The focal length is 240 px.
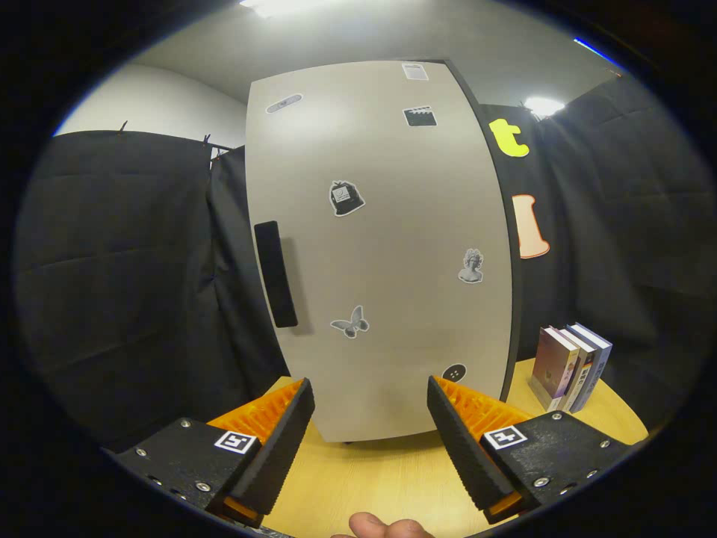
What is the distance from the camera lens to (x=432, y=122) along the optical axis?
278 mm

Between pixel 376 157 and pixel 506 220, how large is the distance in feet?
0.657

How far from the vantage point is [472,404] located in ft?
0.320

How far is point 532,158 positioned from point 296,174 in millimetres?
1143

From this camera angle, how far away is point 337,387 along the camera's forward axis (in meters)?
0.322

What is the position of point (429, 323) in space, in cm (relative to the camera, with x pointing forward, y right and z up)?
(31.2, 9.5, -8.3)

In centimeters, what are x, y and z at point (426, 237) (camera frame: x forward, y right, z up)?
(30.0, 8.5, 4.6)

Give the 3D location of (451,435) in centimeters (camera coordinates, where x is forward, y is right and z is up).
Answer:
(8.4, 4.3, -9.0)

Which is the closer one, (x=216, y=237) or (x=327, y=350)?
(x=327, y=350)

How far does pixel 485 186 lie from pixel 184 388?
1.177m

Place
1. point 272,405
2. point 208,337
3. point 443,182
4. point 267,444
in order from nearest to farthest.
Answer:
1. point 267,444
2. point 272,405
3. point 443,182
4. point 208,337

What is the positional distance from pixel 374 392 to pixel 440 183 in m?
0.352

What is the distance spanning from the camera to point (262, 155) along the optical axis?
0.954ft

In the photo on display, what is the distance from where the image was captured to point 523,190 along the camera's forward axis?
862 mm

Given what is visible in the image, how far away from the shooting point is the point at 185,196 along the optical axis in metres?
0.923

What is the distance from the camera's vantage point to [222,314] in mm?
942

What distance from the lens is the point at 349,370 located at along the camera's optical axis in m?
0.319

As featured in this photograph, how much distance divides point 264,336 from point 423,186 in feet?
3.056

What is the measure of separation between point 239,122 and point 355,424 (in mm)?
2175

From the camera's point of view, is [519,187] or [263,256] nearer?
[263,256]

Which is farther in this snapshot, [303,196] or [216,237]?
[216,237]

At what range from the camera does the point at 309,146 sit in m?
0.288

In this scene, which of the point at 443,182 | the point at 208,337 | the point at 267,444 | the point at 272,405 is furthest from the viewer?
the point at 208,337
